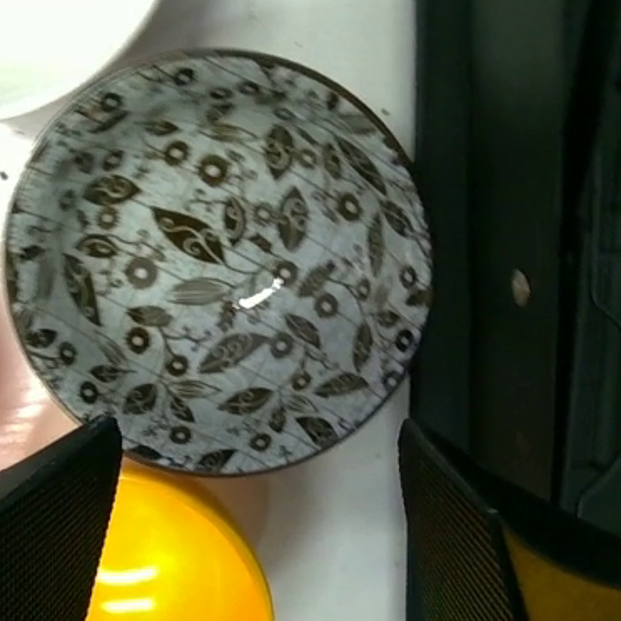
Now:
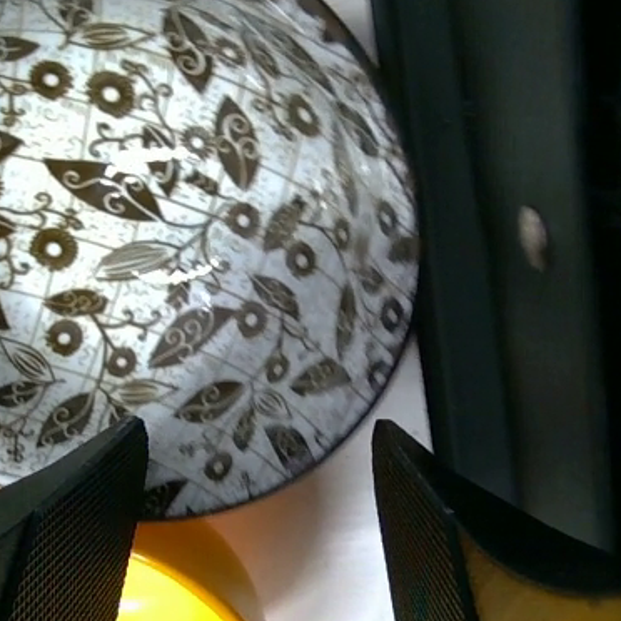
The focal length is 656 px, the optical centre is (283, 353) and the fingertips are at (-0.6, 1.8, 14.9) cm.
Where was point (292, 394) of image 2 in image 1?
[316, 397]
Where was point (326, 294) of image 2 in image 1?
[344, 330]
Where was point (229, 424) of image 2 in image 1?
[264, 416]
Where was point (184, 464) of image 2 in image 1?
[232, 440]
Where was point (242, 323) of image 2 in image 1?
[274, 347]
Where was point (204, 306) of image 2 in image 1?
[245, 332]
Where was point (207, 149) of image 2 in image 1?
[270, 219]
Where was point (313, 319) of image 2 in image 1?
[332, 347]
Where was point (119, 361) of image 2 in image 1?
[176, 364]
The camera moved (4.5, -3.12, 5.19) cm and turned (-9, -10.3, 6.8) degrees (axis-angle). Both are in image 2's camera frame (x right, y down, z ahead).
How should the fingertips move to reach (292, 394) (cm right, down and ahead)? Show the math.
In image 1: (316, 397)
Lens distortion: small
Without the rotation = (316, 397) rotated by (9, 10.3, -6.8) degrees = (436, 282)
Disparity in x = 436 − 292 = 144 px
Pixels from centre = 436 − 283 = 153 px
Depth = (focal length × move right − pixels from centre × move ahead) / disparity = (656 × 4.5 − 153 × 5.19) / 144 = (2952 − 794.07) / 144 = 2157.93 / 144 = 15.0 cm
Right of the camera = (x − centre x) × depth / focal length = (292 − 283) × 15.0 / 656 = 0.2 cm
Down from the camera = (y − centre y) × depth / focal length = (394 − 353) × 15.0 / 656 = 0.9 cm
Offset = (right, down, depth) − fingertips = (0.2, 0.9, 15.0) − (-0.6, 1.8, 14.9) = (0.8, -0.9, 0.1) cm
Between the fingers? maybe
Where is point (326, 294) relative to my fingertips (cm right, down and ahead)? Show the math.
In image 1: (344, 330)
Lens distortion: small
Without the rotation = (344, 330) rotated by (9, 10.3, -6.8) degrees = (459, 208)
Disparity in x = 459 − 326 = 133 px
Pixels from centre = 459 − 283 = 176 px
Depth = (focal length × move right − pixels from centre × move ahead) / disparity = (656 × 4.5 − 176 × 5.19) / 133 = (2952 − 913.44) / 133 = 2038.56 / 133 = 15.3 cm
Right of the camera = (x − centre x) × depth / focal length = (326 − 283) × 15.3 / 656 = 1.0 cm
Down from the camera = (y − centre y) × depth / focal length = (294 − 353) × 15.3 / 656 = -1.4 cm
Offset = (right, down, depth) − fingertips = (1.0, -1.4, 15.3) − (-0.6, 1.8, 14.9) = (1.6, -3.2, 0.4) cm
Between the fingers? no
